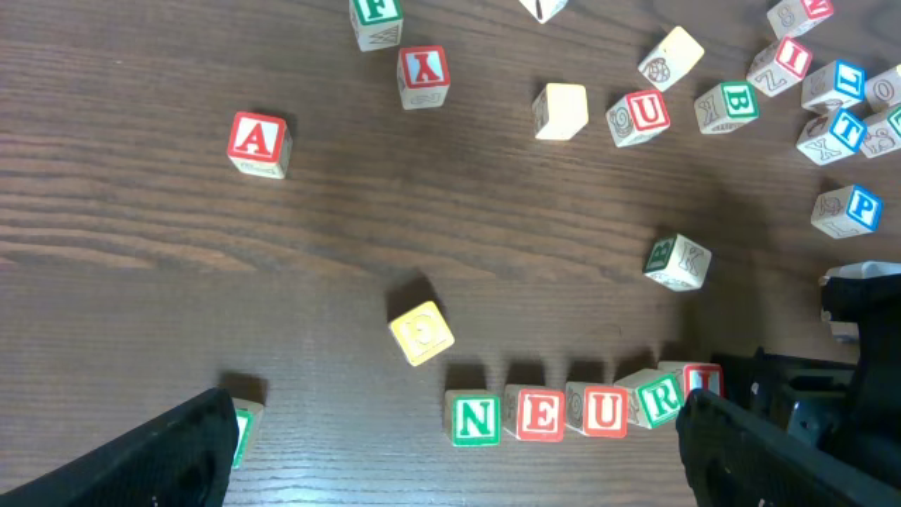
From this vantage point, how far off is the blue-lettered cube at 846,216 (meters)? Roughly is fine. 0.36 m
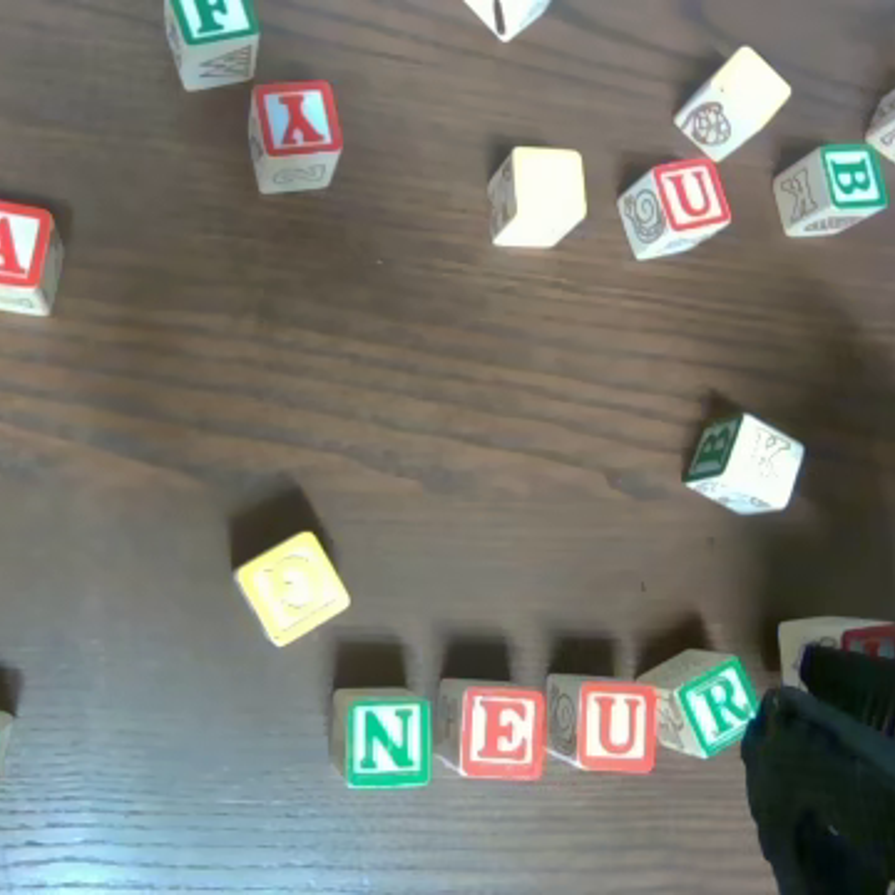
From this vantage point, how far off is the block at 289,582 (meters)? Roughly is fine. 0.28 m
